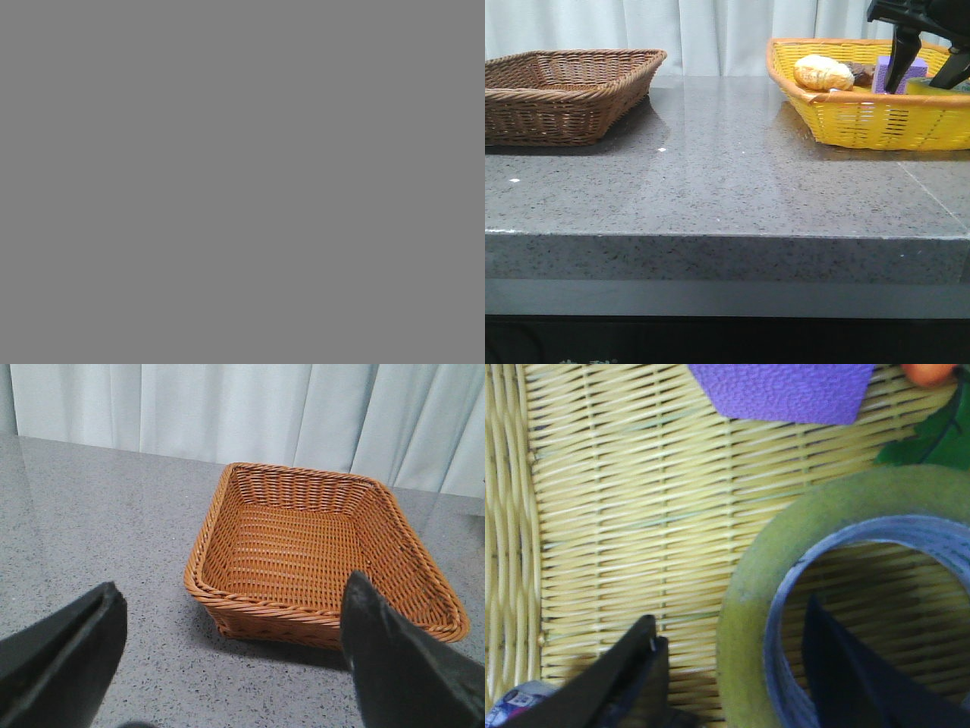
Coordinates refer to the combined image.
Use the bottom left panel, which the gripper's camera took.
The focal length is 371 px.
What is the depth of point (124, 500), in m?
0.576
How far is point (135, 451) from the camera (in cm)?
77.7
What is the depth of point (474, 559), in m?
0.538
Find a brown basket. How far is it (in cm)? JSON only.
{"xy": [318, 554], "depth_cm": 48.1}
